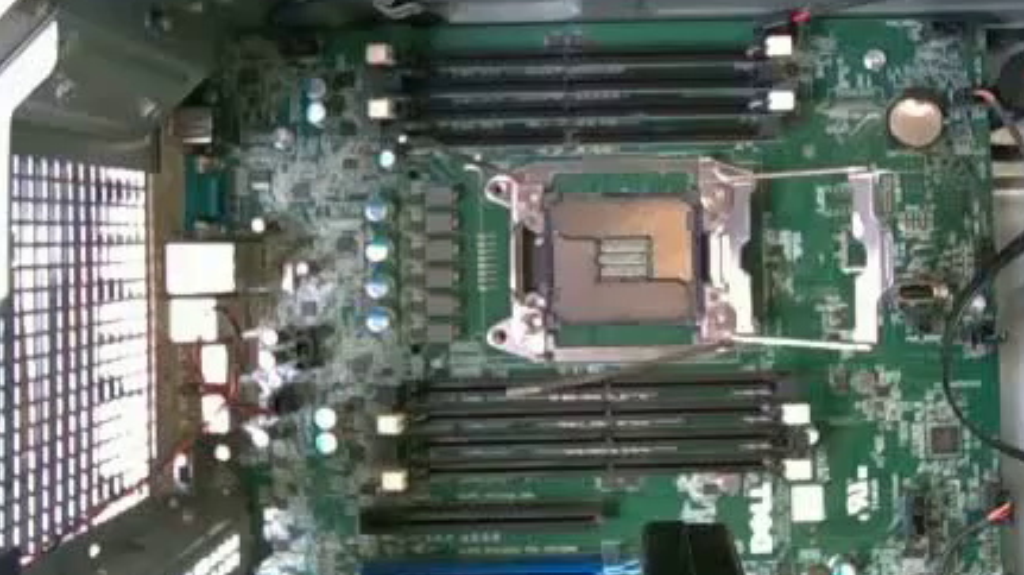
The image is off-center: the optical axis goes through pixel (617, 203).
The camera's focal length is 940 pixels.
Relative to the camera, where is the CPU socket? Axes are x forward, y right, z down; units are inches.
(14.0, 0.2, 0.6)

